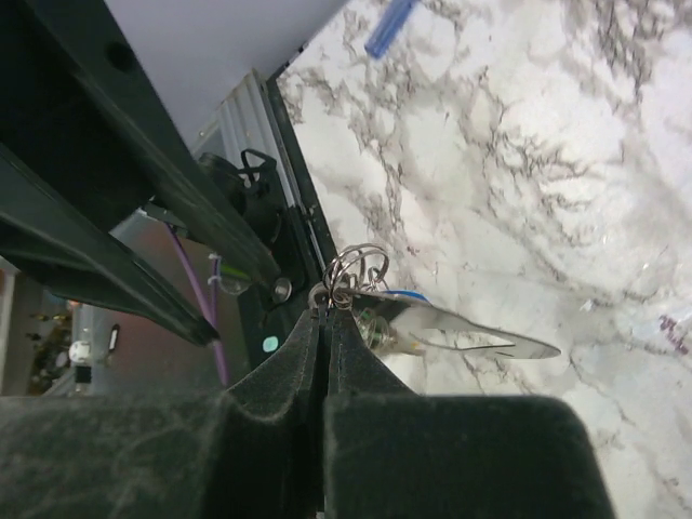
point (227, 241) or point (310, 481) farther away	Point (227, 241).
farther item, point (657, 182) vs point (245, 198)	Point (245, 198).
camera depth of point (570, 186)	13 inches.
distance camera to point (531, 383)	12 inches.
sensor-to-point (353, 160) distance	19 inches.
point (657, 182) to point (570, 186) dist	2 inches.
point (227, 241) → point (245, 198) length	13 inches.
